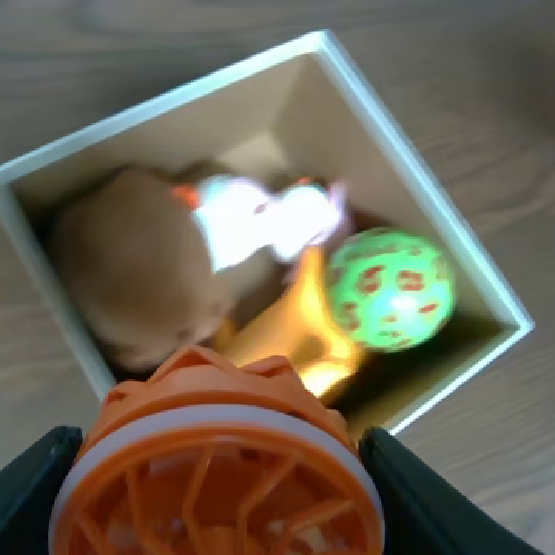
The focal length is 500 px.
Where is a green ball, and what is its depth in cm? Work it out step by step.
Location: (389, 275)
Edge pixels: (329, 289), (454, 289)
Apparent size = 454 − 329 = 125 px
True size ≈ 6.0 cm
Depth = focal length × true size ÷ apparent size = 500 × 6.0 ÷ 125 = 24.0 cm
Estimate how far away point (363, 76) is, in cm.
38.4
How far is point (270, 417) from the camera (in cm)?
7.3
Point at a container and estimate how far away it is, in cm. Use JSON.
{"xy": [284, 114], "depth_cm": 32.3}
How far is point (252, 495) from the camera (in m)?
0.071
